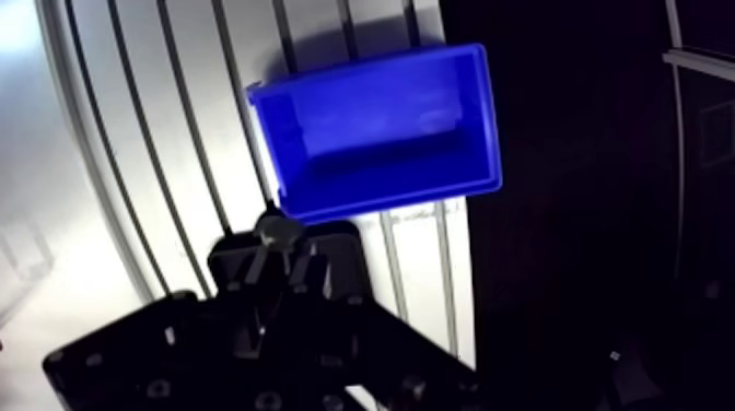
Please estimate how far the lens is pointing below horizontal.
67°

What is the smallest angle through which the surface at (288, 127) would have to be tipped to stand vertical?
29°

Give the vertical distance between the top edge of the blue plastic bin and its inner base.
2.9 inches

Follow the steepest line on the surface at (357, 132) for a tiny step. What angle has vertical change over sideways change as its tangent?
1°

